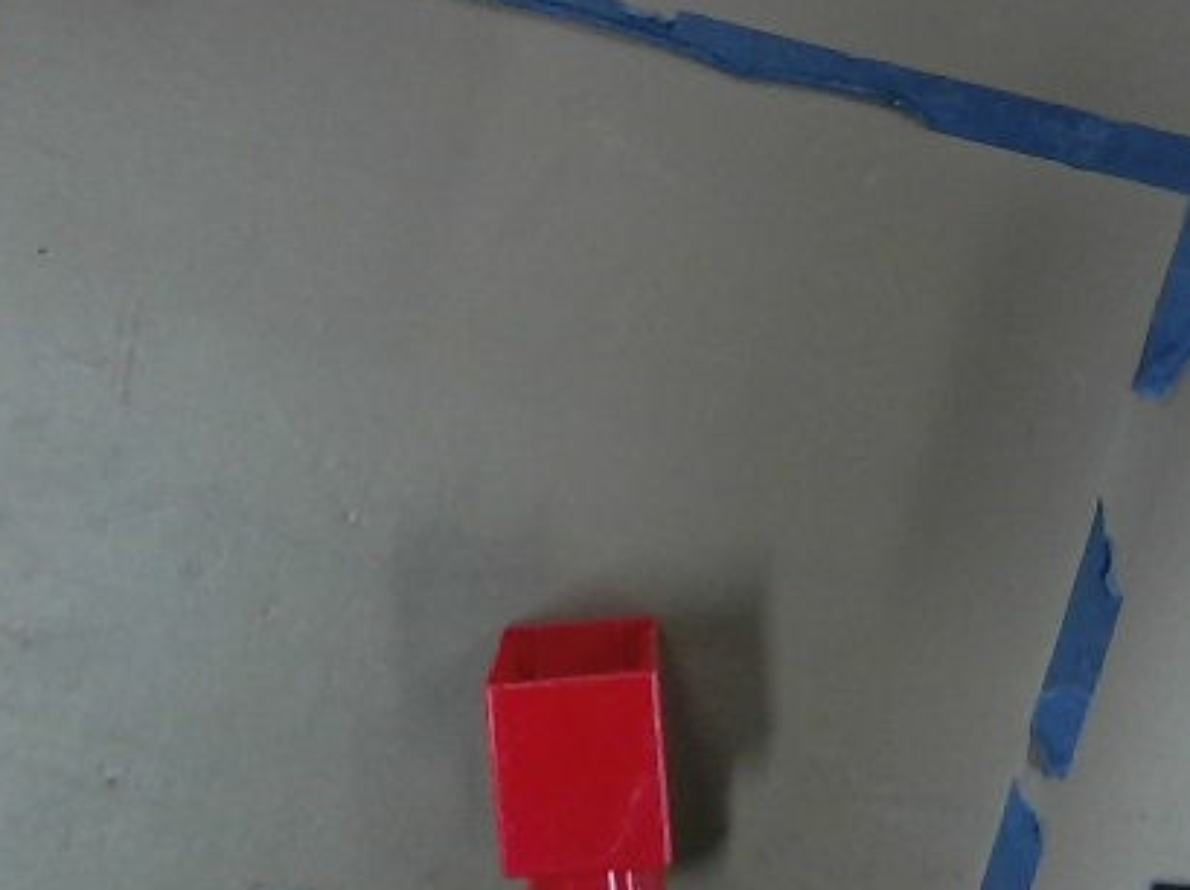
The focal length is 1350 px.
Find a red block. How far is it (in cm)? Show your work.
Location: (571, 696)
Edge pixels: (494, 791), (666, 781)
Size in the image = sqrt((666 - 494)**2 + (791 - 781)**2) = 172 px
Physical size ~ 3.0 cm
Distance from the camera = focal length * physical size / size in the image = 1350 * 3.0 / 172 = 23.5 cm
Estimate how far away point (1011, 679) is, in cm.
26.7
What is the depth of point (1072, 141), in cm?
24.9
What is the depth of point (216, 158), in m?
0.253
